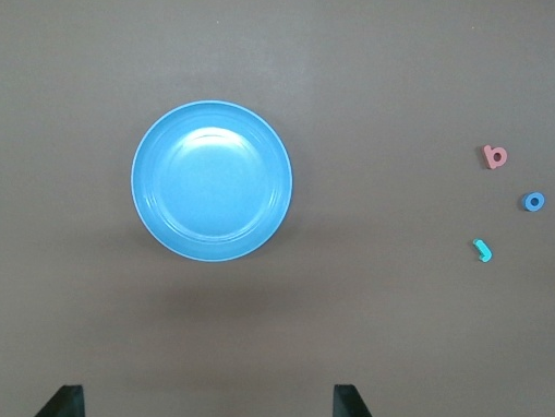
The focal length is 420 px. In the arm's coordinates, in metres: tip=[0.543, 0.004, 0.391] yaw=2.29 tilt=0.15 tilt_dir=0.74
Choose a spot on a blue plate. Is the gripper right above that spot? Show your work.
Blue plate: pixel (210, 179)
Spot straight below the gripper: (227, 209)
Gap right in the picture ≈ -0.020 m
Gap up in the picture ≈ 0.038 m
Picture right, in the arm's axes = (cos(yaw), sin(yaw)) = (cos(2.29), sin(2.29)) = (-0.659, 0.752)
Picture up, in the arm's axes = (-sin(yaw), cos(yaw)) = (-0.752, -0.659)
Move = gap right * picture right + gap up * picture up = -0.020 * (-0.659, 0.752) + 0.038 * (-0.752, -0.659) = (-0.015, -0.040) m
Goal = tip + move = (0.543, 0.004) + (-0.015, -0.040) = (0.528, -0.036) m
Distance to move = sqrt((-0.015)^2 + (-0.040)^2) = 0.043 m
Lined up (within 0.02 m)? 0.043 >= 0.02, so no
